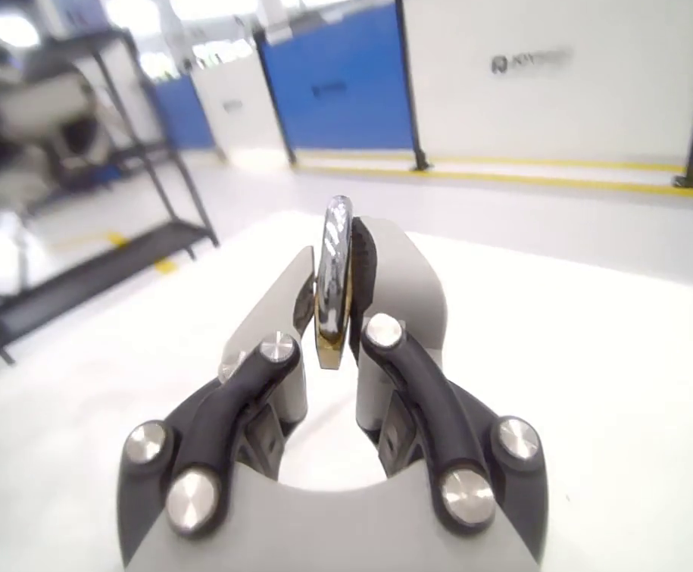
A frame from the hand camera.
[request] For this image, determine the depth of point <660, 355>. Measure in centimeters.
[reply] 29.1 cm
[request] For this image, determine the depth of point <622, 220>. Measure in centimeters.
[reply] 147.1 cm
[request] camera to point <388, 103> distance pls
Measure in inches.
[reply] 98.6 in
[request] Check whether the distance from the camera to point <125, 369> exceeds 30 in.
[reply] No
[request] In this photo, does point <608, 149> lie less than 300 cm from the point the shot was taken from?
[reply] Yes
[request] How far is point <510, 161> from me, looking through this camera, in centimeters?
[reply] 216.6 cm
